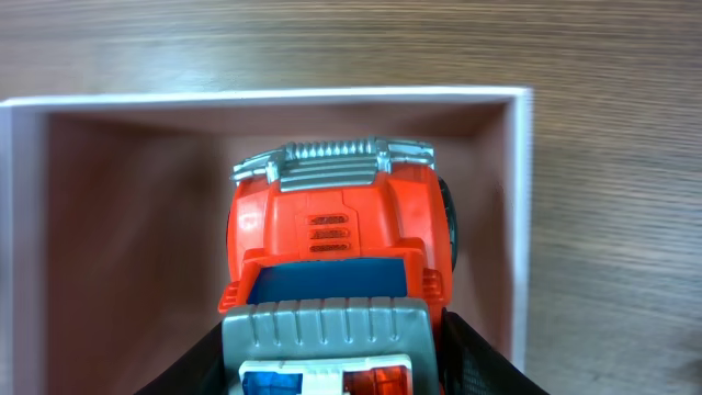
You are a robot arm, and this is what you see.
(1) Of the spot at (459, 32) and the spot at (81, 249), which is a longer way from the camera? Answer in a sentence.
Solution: Looking at the spot at (459, 32) and the spot at (81, 249), the one further back is the spot at (459, 32).
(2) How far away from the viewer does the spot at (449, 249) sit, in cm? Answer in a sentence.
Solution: The scene depth at the spot at (449, 249) is 8.8 cm.
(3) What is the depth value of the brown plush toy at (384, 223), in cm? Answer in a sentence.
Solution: I don't see a brown plush toy.
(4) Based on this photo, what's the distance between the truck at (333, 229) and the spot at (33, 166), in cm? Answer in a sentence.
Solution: Going straight from the truck at (333, 229) to the spot at (33, 166) covers 13.6 cm.
